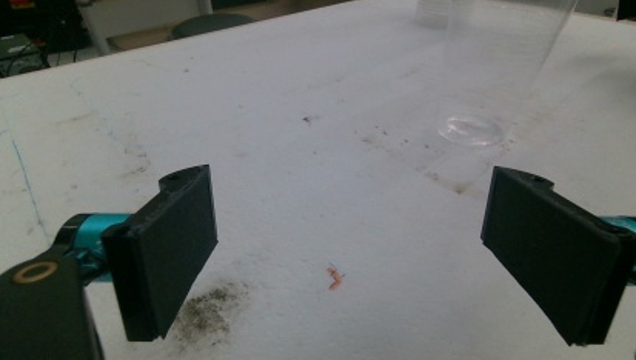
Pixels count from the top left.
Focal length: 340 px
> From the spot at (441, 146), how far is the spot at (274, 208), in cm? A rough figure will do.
Approximately 12 cm.
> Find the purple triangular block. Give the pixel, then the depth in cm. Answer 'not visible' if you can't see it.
not visible
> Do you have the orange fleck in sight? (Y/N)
Y.
